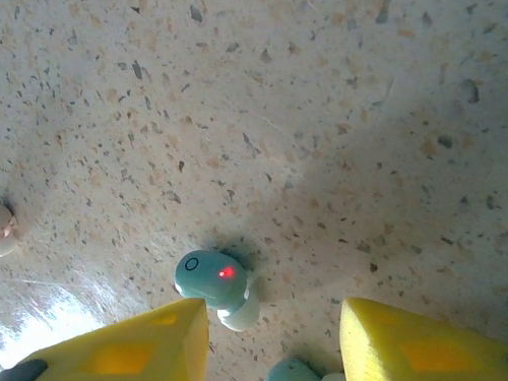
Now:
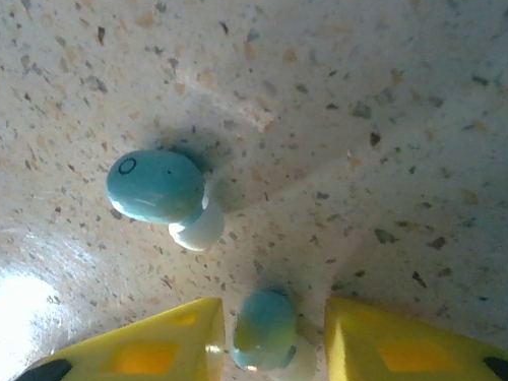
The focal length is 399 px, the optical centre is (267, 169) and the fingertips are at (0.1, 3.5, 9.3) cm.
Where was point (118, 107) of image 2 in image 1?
[187, 214]
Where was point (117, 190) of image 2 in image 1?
[181, 279]
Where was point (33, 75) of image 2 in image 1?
[128, 183]
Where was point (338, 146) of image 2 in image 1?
[347, 268]
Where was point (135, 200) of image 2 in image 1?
[194, 290]
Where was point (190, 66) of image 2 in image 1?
[242, 197]
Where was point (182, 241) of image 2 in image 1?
[226, 323]
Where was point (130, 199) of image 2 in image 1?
[190, 288]
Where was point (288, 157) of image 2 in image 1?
[310, 270]
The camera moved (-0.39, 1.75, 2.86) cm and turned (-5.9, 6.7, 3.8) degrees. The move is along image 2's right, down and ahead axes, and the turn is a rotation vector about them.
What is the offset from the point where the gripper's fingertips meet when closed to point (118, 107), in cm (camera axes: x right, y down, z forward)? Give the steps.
Same point in image 1: (187, 214)
Lens distortion: small
Corrected for the turn = (187, 214) rotated by (5.9, -6.7, -3.8) degrees = (140, 180)
Parallax in y = 180 - 107 = 73 px
Pixels from centre = 180 - 169 = 11 px
Depth = (focal length * move down - pixels from centre * move ahead) / parallax = (399 * 1.75 - 11 * 2.86) / 73 = (698.25 - 31.46) / 73 = 666.79 / 73 = 9.1 cm
Right of the camera = (x - centre x) * depth / focal length = (118 - 267) * 9.1 / 399 = -3.4 cm
Down from the camera = (y - centre y) * depth / focal length = (107 - 169) * 9.1 / 399 = -1.4 cm
Offset = (right, down, depth) - fingertips = (-3.4, -1.4, 9.1) - (0.1, 3.5, 9.3) = (-3.5, -4.9, -0.2) cm
Would the fingertips close on that exact spot? no
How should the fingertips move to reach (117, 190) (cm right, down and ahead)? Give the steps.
Same point in image 1: (181, 279)
Lens distortion: small
Corrected for the turn = (181, 279) rotated by (5.9, -6.7, -3.8) degrees = (140, 246)
Parallax in y = 246 - 190 = 56 px
Pixels from centre = 246 - 169 = 77 px
Depth = (focal length * move down - pixels from centre * move ahead) / parallax = (399 * 1.75 - 77 * 2.86) / 56 = (698.25 - 220.22) / 56 = 478.03 / 56 = 8.5 cm
Right of the camera = (x - centre x) * depth / focal length = (117 - 267) * 8.5 / 399 = -3.2 cm
Down from the camera = (y - centre y) * depth / focal length = (190 - 169) * 8.5 / 399 = 0.4 cm
Offset = (right, down, depth) - fingertips = (-3.2, 0.4, 8.5) - (0.1, 3.5, 9.3) = (-3.3, -3.1, -0.8) cm
Would the fingertips close on that exact spot? no
